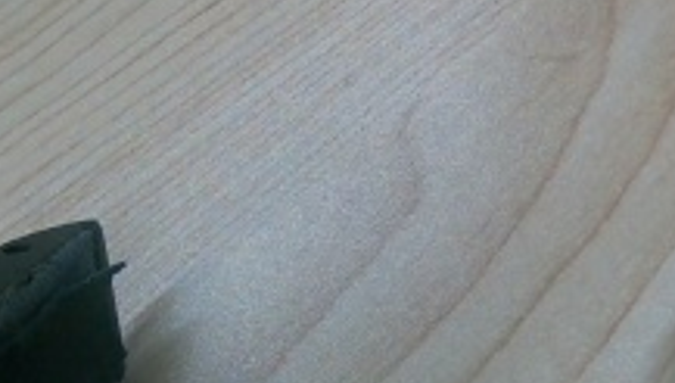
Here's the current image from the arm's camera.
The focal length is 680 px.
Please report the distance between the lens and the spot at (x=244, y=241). 11.0 centimeters.
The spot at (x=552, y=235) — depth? 10.6 centimeters.
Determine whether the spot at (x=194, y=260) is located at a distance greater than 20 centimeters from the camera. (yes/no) No.
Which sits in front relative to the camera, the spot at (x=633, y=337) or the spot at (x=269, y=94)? The spot at (x=633, y=337).
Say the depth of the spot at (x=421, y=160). 11.3 centimeters.
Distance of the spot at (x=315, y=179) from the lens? 11.3 centimeters.
